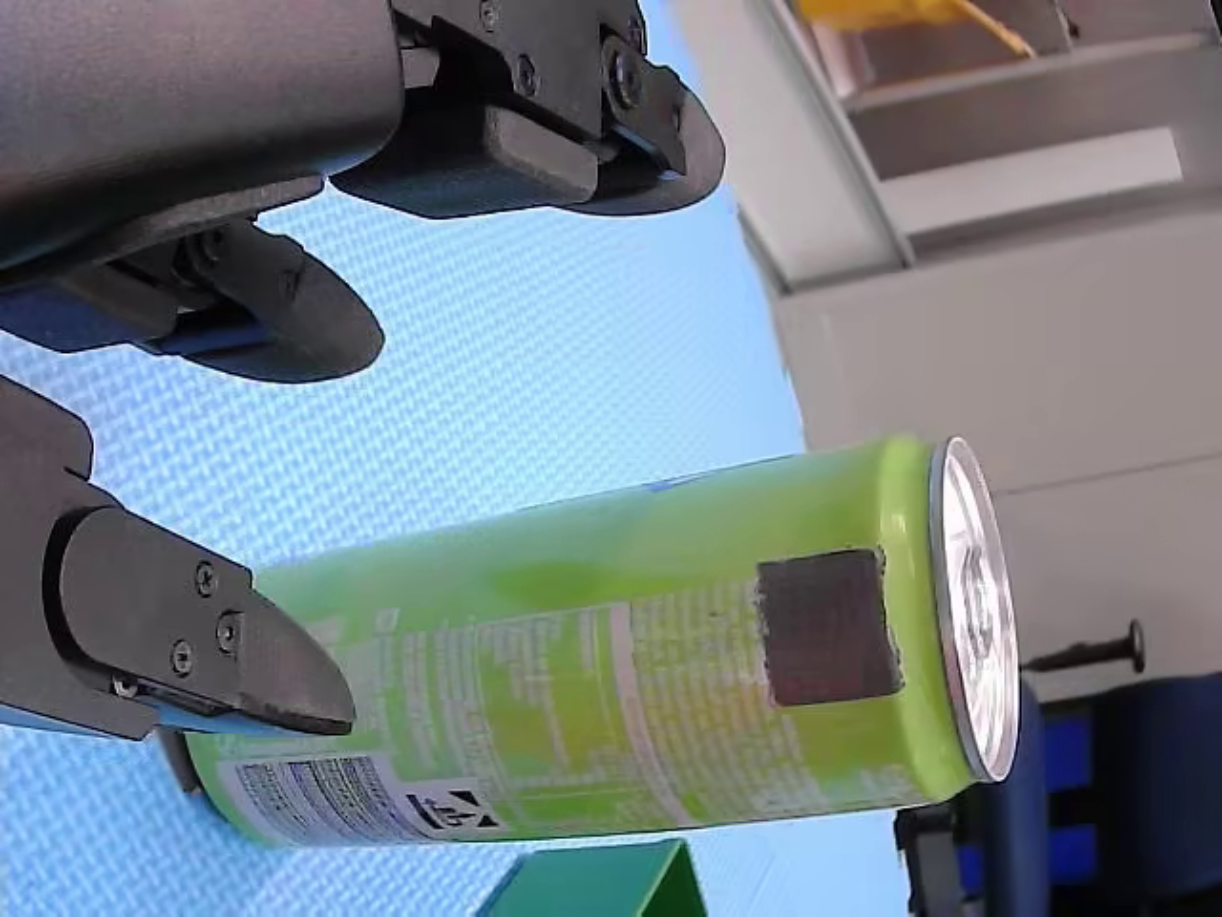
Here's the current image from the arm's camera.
Question: Would the green can go between two walls 23 millimeters apart?
Answer: no

